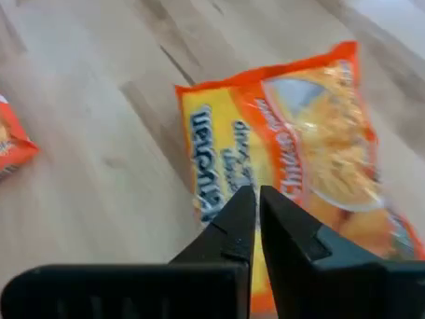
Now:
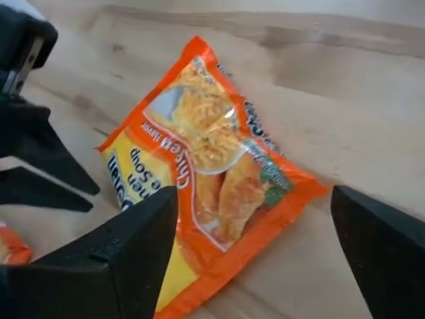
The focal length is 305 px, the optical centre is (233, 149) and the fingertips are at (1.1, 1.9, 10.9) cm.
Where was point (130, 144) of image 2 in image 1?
[235, 112]
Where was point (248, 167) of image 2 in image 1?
[381, 223]
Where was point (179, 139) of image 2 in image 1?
[300, 143]
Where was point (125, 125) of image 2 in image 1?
[229, 83]
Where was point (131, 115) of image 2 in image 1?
[241, 76]
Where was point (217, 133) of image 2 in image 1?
[355, 168]
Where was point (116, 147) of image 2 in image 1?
[210, 103]
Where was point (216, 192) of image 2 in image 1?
[337, 226]
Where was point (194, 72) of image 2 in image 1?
[340, 80]
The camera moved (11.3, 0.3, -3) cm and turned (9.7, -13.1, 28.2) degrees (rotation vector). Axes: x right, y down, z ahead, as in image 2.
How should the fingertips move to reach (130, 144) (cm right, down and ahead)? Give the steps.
In image 1: (235, 112)
Lens distortion: small
Without the rotation = (235, 112) rotated by (-9.7, 13.1, -28.2) degrees = (298, 148)
Parallax in x = 298 − 130 = 168 px
Pixels from centre = 298 − 233 = 65 px
Depth = (focal length × move right − pixels from centre × move ahead) ÷ parallax = (305 × 11.3 − 65 × (-3)) ÷ 168 = (3446.5 − (-195)) ÷ 168 = 3641.5 ÷ 168 = 21.7 cm
Right of the camera = (x − centre x) × depth ÷ focal length = (130 − 233) × 21.7 ÷ 305 = -7.3 cm
Down from the camera = (y − centre y) × depth ÷ focal length = (144 − 149) × 21.7 ÷ 305 = -0.4 cm
From the fingertips = (right, down, depth) − fingertips = (-7.3, -0.4, 21.7) − (1.1, 1.9, 10.9) = (-8.4, -2.3, 10.8) cm
Between the fingers? no
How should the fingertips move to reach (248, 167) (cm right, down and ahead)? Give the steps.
In image 1: (381, 223)
Lens distortion: small
Without the rotation = (381, 223) rotated by (-9.7, 13.1, -28.2) degrees = (523, 179)
Parallax in x = 523 − 248 = 275 px
Pixels from centre = 523 − 233 = 290 px
Depth = (focal length × move right − pixels from centre × move ahead) ÷ parallax = (305 × 11.3 − 290 × (-3)) ÷ 275 = (3446.5 − (-870)) ÷ 275 = 4316.5 ÷ 275 = 15.7 cm
Right of the camera = (x − centre x) × depth ÷ focal length = (248 − 233) × 15.7 ÷ 305 = 0.8 cm
Down from the camera = (y − centre y) × depth ÷ focal length = (167 − 149) × 15.7 ÷ 305 = 0.9 cm
From the fingertips = (right, down, depth) − fingertips = (0.8, 0.9, 15.7) − (1.1, 1.9, 10.9) = (-0.3, -1.0, 4.8) cm
Between the fingers? no
